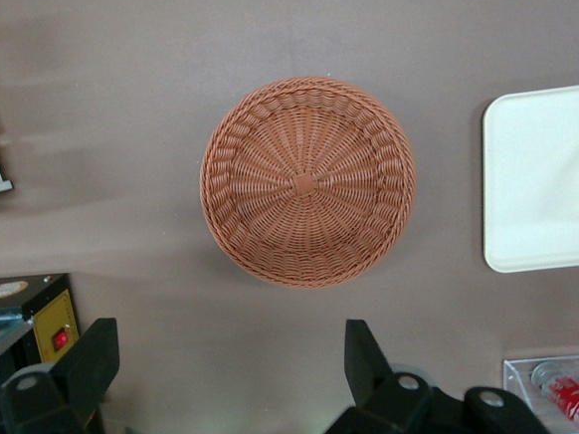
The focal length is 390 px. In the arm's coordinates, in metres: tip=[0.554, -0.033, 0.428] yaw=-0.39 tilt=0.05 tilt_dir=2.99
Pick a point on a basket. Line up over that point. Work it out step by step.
Basket: at (306, 181)
Where the gripper would land: (268, 186)
Gap right in the picture ≈ 0.057 m
Gap up in the picture ≈ 0.007 m
Picture right, in the arm's axes = (cos(yaw), sin(yaw)) = (cos(-0.39), sin(-0.39)) = (0.925, -0.380)
Picture up, in the arm's axes = (-sin(yaw), cos(yaw)) = (0.380, 0.925)
Move = gap right × picture right + gap up × picture up = 0.057 × (0.925, -0.380) + 0.007 × (0.380, 0.925) = (0.055, -0.015) m
Goal = tip + move = (0.554, -0.033) + (0.055, -0.015) = (0.609, -0.048) m
Distance to move = √(0.055² + (-0.015)²) = 0.057 m
Lined up before the move (within 0.02 m)? 0.057 ≥ 0.02, so no
